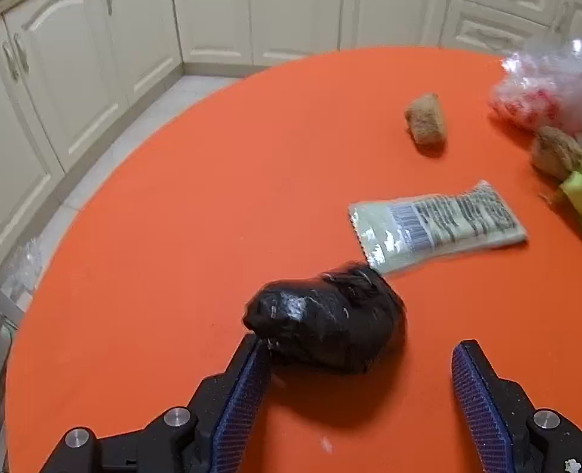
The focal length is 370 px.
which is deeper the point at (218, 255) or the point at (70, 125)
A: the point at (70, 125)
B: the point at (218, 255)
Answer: A
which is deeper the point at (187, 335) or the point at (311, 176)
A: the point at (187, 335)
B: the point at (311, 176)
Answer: B
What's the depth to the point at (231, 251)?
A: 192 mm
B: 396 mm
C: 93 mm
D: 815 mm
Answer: A
